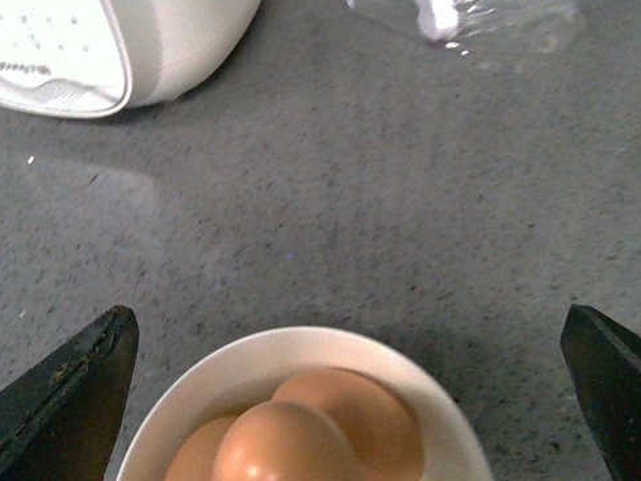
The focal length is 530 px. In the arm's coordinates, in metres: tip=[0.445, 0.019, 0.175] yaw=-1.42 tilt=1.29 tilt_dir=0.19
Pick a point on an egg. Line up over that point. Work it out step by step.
Egg: at (378, 423)
Going straight down, the gripper lands at: (350, 433)
Error right in the image ≈ 0.009 m
Error up in the image ≈ 0.014 m
Image right, in the arm's axes = (cos(yaw), sin(yaw)) = (cos(-1.42), sin(-1.42)) = (0.150, -0.989)
Image up, in the arm's axes = (-sin(yaw), cos(yaw)) = (0.989, 0.150)
Move = error right · image right + error up · image up = 0.009 · (0.150, -0.989) + 0.014 · (0.989, 0.150) = (0.015, -0.007) m
Goal = tip + move = (0.445, 0.019) + (0.015, -0.007) = (0.460, 0.012) m
Distance to move = √(0.015² + (-0.007)²) = 0.017 m
Lined up before the move (within 0.02 m)? 0.017 < 0.02, so yes
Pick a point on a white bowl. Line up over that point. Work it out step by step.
White bowl: at (238, 375)
Going straight down, the gripper lands at: (350, 433)
Error right in the image ≈ -0.040 m
Error up in the image ≈ 0.032 m
Image right, in the arm's axes = (cos(yaw), sin(yaw)) = (cos(-1.42), sin(-1.42)) = (0.150, -0.989)
Image up, in the arm's axes = (-sin(yaw), cos(yaw)) = (0.989, 0.150)
Move = error right · image right + error up · image up = -0.040 · (0.150, -0.989) + 0.032 · (0.989, 0.150) = (0.026, 0.044) m
Goal = tip + move = (0.445, 0.019) + (0.026, 0.044) = (0.471, 0.063) m
Distance to move = √(0.026² + 0.044²) = 0.051 m
Lined up before the move (within 0.02 m)? 0.051 ≥ 0.02, so no
